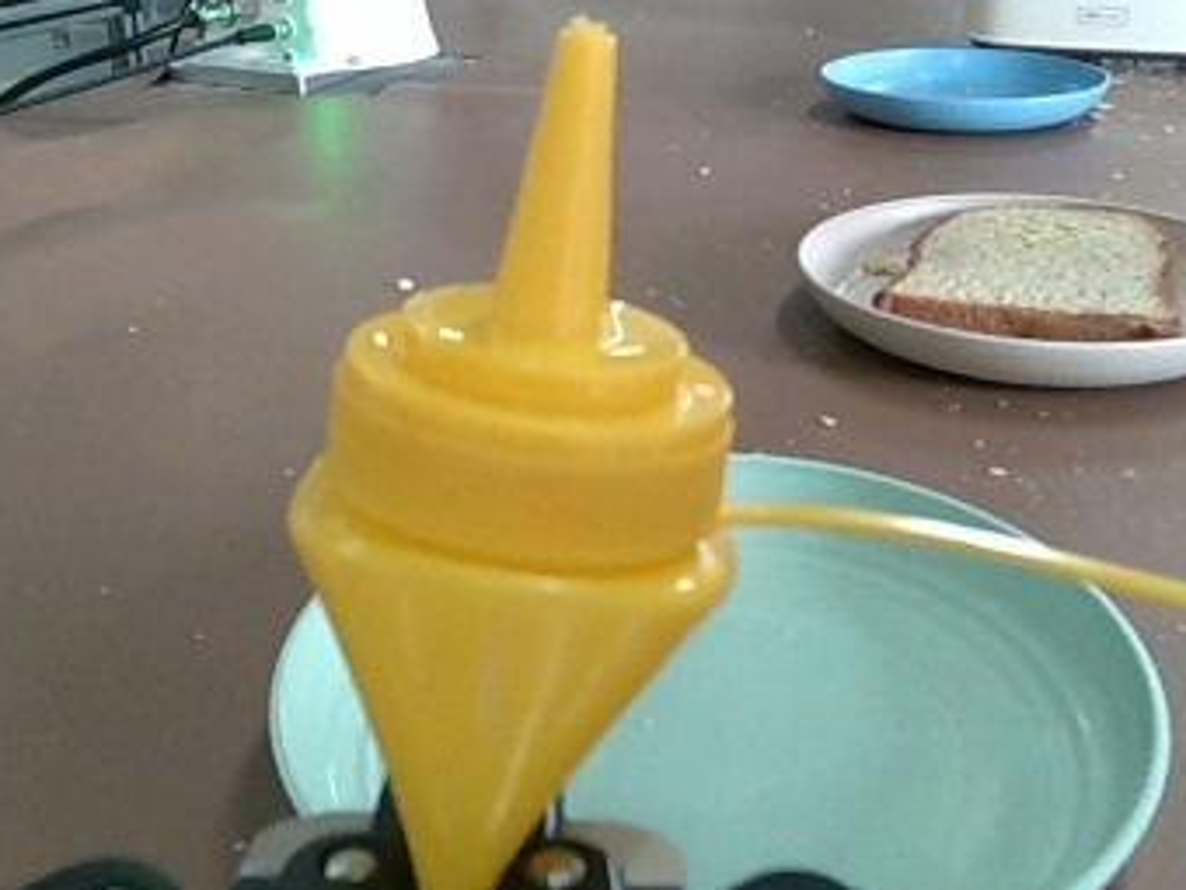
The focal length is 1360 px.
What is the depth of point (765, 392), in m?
0.508
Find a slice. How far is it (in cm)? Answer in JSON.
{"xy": [1013, 270], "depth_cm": 56.0}
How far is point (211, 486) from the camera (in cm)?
44.9
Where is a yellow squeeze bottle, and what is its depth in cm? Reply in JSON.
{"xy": [511, 535], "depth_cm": 11.8}
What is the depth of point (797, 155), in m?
0.852
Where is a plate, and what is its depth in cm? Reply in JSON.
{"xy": [929, 727], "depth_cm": 31.6}
